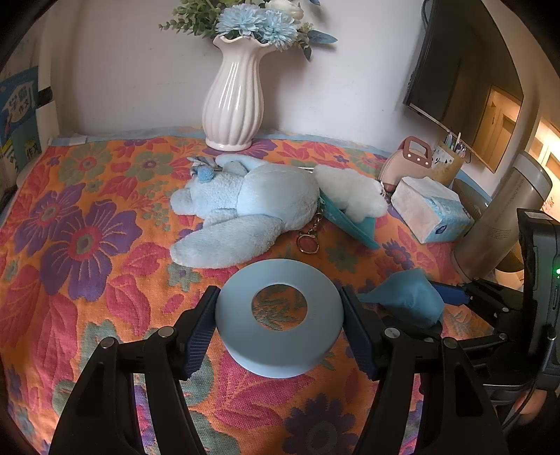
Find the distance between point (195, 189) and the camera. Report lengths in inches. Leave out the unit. 6.7
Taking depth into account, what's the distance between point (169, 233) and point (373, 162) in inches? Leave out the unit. 15.4
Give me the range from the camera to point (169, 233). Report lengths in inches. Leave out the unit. 6.5
